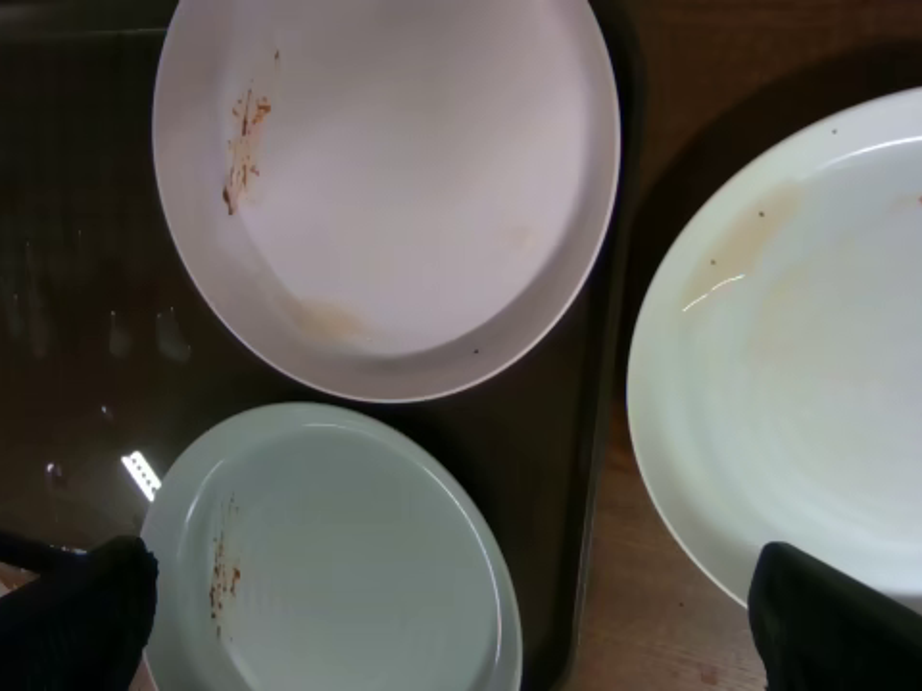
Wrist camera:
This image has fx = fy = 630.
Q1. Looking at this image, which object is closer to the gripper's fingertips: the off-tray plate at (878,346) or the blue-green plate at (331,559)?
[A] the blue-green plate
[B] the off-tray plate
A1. [B]

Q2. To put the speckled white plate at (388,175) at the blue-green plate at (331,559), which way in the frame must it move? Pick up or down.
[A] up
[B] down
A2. [B]

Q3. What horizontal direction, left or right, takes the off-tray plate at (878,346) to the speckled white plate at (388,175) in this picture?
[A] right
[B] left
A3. [B]

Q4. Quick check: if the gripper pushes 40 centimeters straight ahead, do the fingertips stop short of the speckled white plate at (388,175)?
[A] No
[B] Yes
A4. [A]

